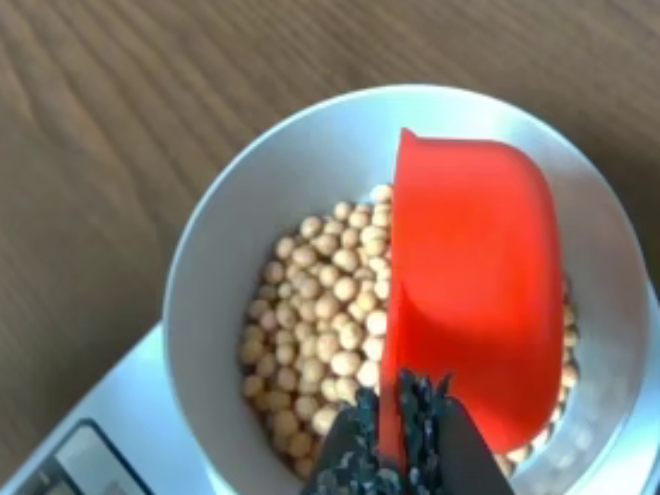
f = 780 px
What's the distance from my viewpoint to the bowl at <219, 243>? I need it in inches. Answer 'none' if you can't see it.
8.5 inches
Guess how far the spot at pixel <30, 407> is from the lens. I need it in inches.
11.6 inches
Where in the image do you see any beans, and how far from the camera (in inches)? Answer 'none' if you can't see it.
<310, 320>, 8.8 inches
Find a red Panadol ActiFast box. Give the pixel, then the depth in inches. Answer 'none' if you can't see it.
none
